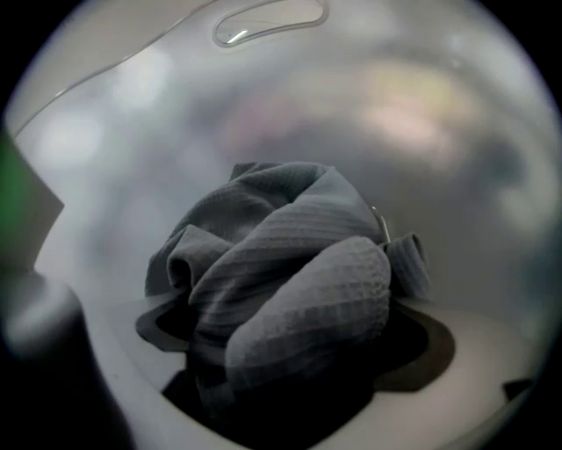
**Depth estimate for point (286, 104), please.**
Around 13.3 in

